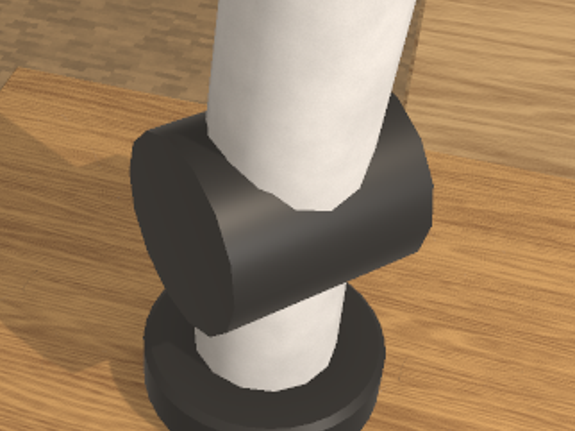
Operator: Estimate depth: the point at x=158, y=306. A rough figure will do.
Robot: The depth is 63 cm.
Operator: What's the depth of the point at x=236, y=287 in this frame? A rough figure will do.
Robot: The depth is 49 cm.
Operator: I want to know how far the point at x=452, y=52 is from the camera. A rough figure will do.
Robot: Roughly 155 cm.
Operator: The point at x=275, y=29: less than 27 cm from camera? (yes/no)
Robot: No.
